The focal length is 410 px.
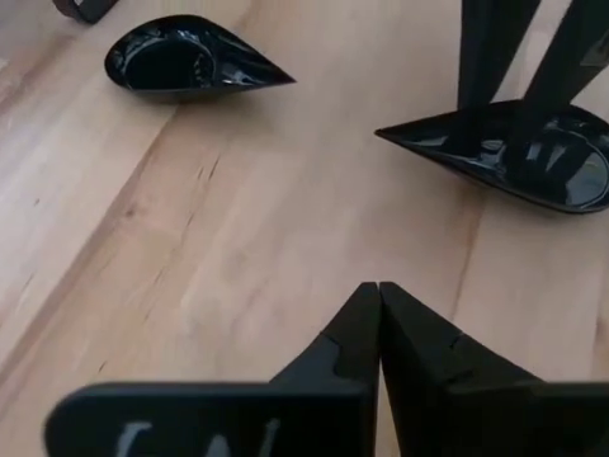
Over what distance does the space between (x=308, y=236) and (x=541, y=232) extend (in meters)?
0.089

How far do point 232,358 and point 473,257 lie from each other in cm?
9.3

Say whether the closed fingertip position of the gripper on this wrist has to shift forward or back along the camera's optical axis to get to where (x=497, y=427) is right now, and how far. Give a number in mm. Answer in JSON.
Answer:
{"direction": "back", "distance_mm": 70}

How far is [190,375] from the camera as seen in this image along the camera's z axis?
141 millimetres

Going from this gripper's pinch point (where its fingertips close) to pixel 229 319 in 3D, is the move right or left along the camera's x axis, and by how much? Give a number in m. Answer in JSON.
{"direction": "left", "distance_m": 0.047}

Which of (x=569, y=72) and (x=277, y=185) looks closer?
(x=569, y=72)

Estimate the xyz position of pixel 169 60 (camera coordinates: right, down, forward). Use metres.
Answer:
(-0.060, -0.075, 0.190)

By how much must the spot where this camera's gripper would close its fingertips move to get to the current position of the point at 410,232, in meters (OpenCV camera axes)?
(0.020, -0.019, 0.046)

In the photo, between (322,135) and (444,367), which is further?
(322,135)

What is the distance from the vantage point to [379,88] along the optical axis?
185 mm

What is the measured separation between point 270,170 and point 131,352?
0.085m

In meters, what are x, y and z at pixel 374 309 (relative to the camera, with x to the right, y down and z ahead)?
(0.015, 0.017, 0.084)

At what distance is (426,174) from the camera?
164 mm

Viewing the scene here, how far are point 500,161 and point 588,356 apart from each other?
0.072m

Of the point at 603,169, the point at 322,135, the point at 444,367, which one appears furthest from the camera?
the point at 322,135

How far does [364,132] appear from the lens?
176 millimetres

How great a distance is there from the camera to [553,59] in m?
0.111

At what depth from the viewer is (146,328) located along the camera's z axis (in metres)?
0.150

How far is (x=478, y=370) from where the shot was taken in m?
0.058

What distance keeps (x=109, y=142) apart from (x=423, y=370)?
0.172m

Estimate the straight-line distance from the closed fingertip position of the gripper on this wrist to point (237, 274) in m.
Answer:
0.065

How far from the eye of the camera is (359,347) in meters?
0.068

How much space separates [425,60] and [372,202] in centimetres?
8.1

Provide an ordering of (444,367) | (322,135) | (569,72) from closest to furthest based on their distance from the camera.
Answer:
(444,367) → (569,72) → (322,135)

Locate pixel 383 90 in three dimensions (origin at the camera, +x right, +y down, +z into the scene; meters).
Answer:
(0.036, -0.063, 0.184)

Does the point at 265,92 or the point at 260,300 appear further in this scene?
the point at 265,92

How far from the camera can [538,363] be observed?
12.9cm
